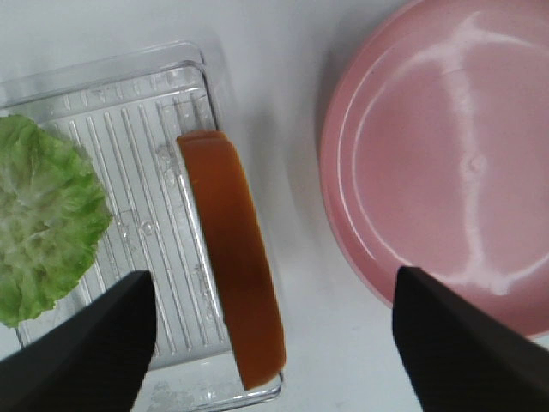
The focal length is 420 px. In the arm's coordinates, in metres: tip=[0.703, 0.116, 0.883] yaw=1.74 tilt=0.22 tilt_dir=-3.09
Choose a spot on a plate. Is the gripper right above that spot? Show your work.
Plate: pixel (435, 149)
Where the gripper would land: (270, 274)
Gap right in the image ~ 0.107 m
Gap up in the image ~ 0.034 m
Image right, in the arm's axes = (cos(yaw), sin(yaw)) = (cos(1.74), sin(1.74)) = (-0.168, 0.986)
Image up, in the arm's axes = (-sin(yaw), cos(yaw)) = (-0.986, -0.168)
Move = gap right * image right + gap up * image up = 0.107 * (-0.168, 0.986) + 0.034 * (-0.986, -0.168) = (-0.052, 0.100) m
New position = tip + move = (0.703, 0.116) + (-0.052, 0.100) = (0.651, 0.216) m
Length of the move = sqrt((-0.052)**2 + 0.100**2) = 0.113 m
Lined up (within 0.02 m)? 0.113 >= 0.02, so no
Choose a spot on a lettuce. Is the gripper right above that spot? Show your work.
Lettuce: pixel (54, 214)
Where the gripper would land: (270, 274)
Gap right in the image ~ -0.126 m
Gap up in the image ~ -0.007 m (measured parallel to the ground, though from here the point appears above the landing spot)
Image right, in the arm's axes = (cos(yaw), sin(yaw)) = (cos(1.74), sin(1.74)) = (-0.168, 0.986)
Image up, in the arm's axes = (-sin(yaw), cos(yaw)) = (-0.986, -0.168)
Move = gap right * image right + gap up * image up = -0.126 * (-0.168, 0.986) + (-0.007) * (-0.986, -0.168) = (0.028, -0.123) m
New position = tip + move = (0.703, 0.116) + (0.028, -0.123) = (0.731, -0.007) m
Length of the move = sqrt(0.028**2 + (-0.123)**2) = 0.126 m
Lined up (within 0.02 m)? 0.126 >= 0.02, so no
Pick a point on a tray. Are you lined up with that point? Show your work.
Tray: pixel (124, 107)
Where the gripper would land: (270, 274)
Gap right in the image ~ -0.087 m
Gap up in the image ~ 0.057 m
Image right, in the arm's axes = (cos(yaw), sin(yaw)) = (cos(1.74), sin(1.74)) = (-0.168, 0.986)
Image up, in the arm's axes = (-sin(yaw), cos(yaw)) = (-0.986, -0.168)
Move = gap right * image right + gap up * image up = -0.087 * (-0.168, 0.986) + 0.057 * (-0.986, -0.168) = (-0.042, -0.095) m
New position = tip + move = (0.703, 0.116) + (-0.042, -0.095) = (0.661, 0.021) m
Length of the move = sqrt((-0.042)**2 + (-0.095)**2) = 0.104 m
Lined up (within 0.02 m)? 0.104 >= 0.02, so no
